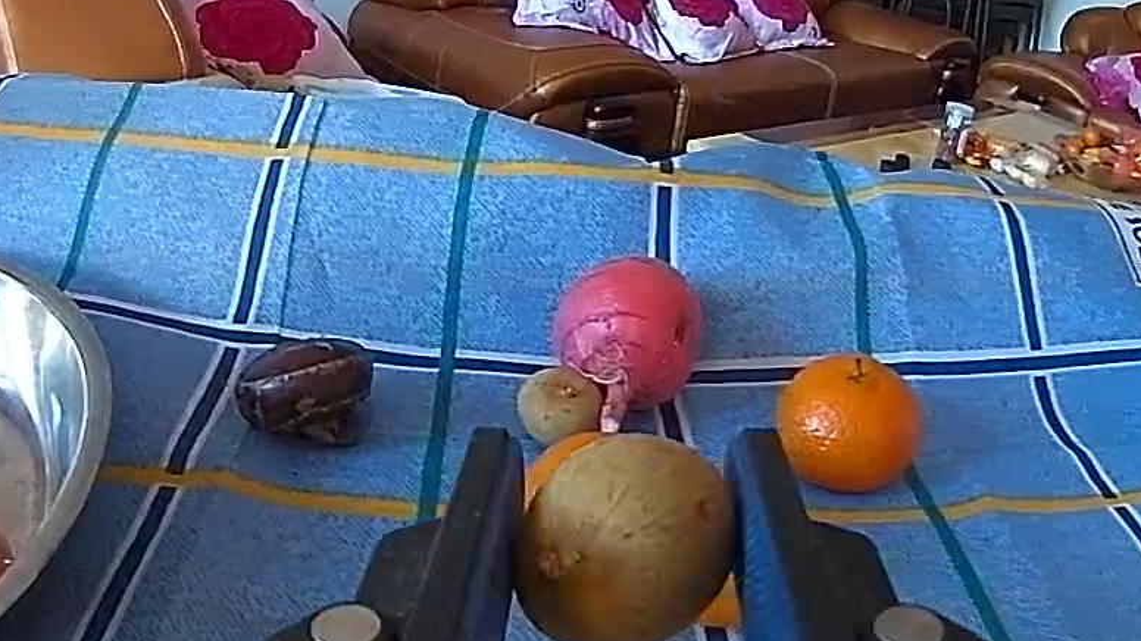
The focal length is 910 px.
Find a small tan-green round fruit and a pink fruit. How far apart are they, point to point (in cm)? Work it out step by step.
Small tan-green round fruit: at (625, 541), depth ≈ 10.0 cm
Pink fruit: at (625, 322), depth ≈ 28.7 cm
Difference in the image plane ≈ 0.5 cm
Depth difference = 28.7 − 10.0 = 18.7 cm
Total distance = √(difference in the image plane² + depth difference²) = √(0.5² + 18.7²) = 18.7 cm
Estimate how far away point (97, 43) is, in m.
1.070
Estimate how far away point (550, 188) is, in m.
0.348
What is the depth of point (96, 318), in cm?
29.0
